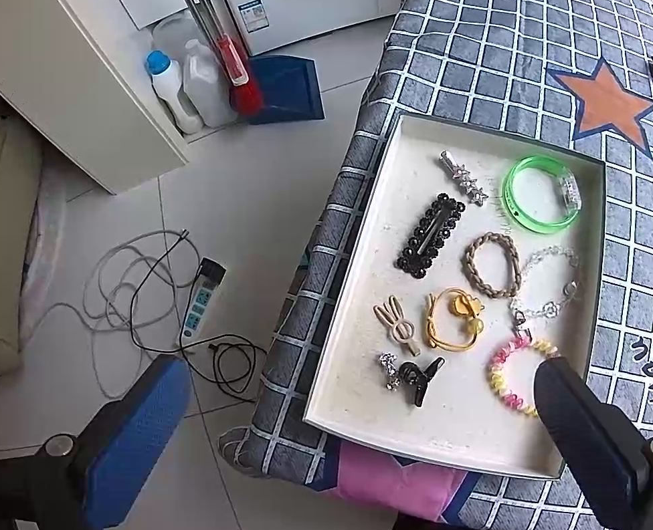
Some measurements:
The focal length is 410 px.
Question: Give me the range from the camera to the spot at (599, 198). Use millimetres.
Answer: Approximately 323 mm.

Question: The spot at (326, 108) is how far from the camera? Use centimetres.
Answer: Depth: 111.3 cm.

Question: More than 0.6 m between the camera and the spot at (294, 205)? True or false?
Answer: true

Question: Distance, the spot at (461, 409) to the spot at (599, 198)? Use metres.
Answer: Around 0.232 m.

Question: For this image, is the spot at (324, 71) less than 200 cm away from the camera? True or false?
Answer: true

